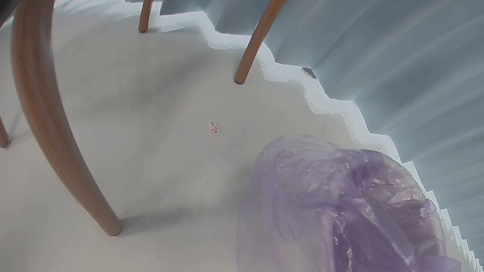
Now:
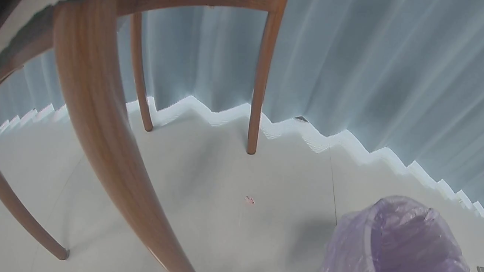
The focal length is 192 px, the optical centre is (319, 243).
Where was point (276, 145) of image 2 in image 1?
[271, 87]
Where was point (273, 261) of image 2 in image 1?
[214, 205]
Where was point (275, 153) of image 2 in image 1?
[266, 93]
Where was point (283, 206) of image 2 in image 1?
[251, 147]
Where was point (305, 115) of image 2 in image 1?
[315, 68]
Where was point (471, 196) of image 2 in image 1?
[454, 219]
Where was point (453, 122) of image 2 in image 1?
[466, 134]
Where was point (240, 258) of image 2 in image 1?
[175, 189]
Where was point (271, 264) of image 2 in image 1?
[210, 207]
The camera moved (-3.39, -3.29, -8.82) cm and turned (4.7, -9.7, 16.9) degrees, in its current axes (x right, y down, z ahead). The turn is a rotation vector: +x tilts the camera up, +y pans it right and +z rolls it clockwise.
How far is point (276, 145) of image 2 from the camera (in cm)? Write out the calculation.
Match in image 1: (271, 87)
Lens distortion: too large to triangulate
Depth: about 58.1 cm
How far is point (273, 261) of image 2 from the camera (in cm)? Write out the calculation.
Match in image 1: (214, 205)
Lens distortion: too large to triangulate
Depth: about 42.5 cm
